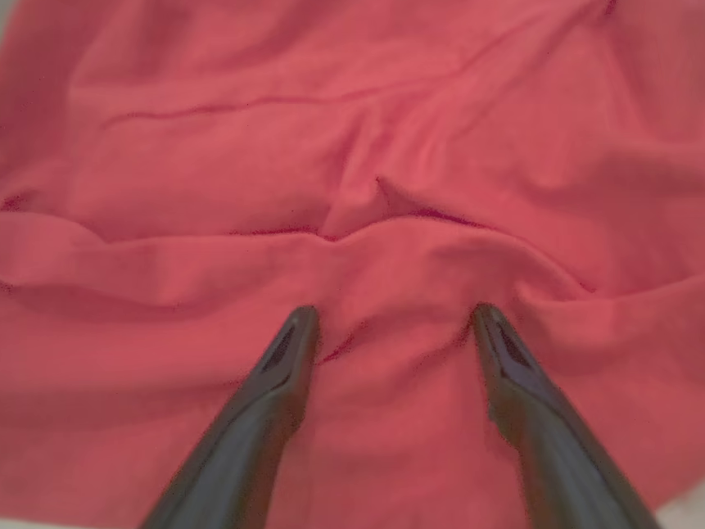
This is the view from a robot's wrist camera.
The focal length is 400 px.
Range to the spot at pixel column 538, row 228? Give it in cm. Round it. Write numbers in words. Ten centimetres.
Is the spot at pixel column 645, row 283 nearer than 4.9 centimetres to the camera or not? No.
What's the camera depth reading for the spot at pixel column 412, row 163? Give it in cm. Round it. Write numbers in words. Ten centimetres.
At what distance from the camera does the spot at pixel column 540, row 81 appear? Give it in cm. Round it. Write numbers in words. Ten centimetres.
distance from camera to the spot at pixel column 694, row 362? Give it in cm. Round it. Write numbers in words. Eight centimetres.
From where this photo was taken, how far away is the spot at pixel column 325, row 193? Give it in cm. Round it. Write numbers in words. Eleven centimetres.
